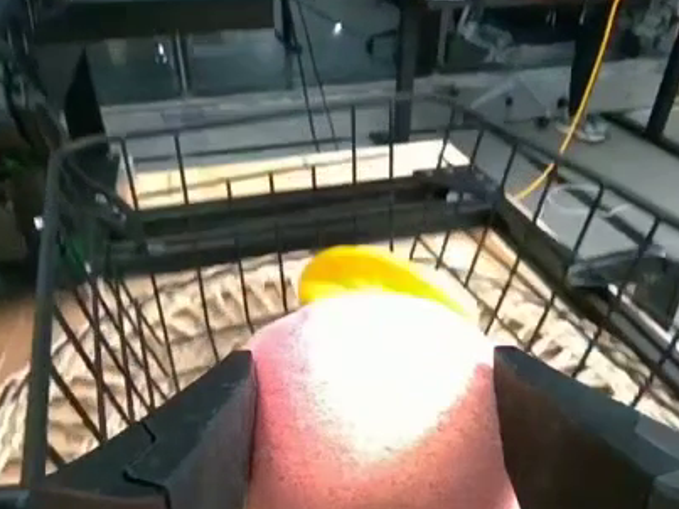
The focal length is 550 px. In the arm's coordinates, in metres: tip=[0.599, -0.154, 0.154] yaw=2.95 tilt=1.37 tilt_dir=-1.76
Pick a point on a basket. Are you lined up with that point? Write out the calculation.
Basket: pixel (182, 241)
Going straight down, the gripper lands at: (379, 370)
Gap right in the picture: about -0.119 m
Gap up in the picture: about 0.278 m
Picture right, in the arm's axes = (cos(yaw), sin(yaw)) = (cos(2.95), sin(2.95)) = (-0.982, 0.190)
Picture up, in the arm's axes = (-sin(yaw), cos(yaw)) = (-0.190, -0.982)
Move = gap right * picture right + gap up * picture up = -0.119 * (-0.982, 0.190) + 0.278 * (-0.190, -0.982) = (0.064, -0.296) m
Goal = tip + move = (0.599, -0.154) + (0.064, -0.296) = (0.663, -0.450) m
Distance to move = sqrt(0.064^2 + (-0.296)^2) = 0.303 m
Lined up (within 0.02 m)? 0.303 >= 0.02, so no
